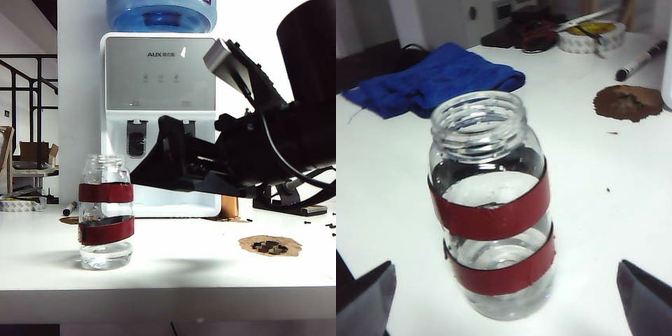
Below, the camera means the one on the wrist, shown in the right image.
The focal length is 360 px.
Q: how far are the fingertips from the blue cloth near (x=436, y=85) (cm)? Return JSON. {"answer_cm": 39.9}
